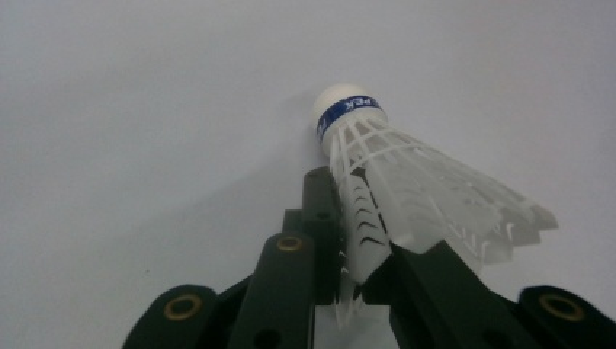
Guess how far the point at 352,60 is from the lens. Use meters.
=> 0.152
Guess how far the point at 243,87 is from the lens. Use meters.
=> 0.131
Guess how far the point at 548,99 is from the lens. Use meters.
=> 0.177
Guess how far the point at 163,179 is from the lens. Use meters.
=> 0.108
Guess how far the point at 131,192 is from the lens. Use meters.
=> 0.104
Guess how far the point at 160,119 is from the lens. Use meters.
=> 0.117
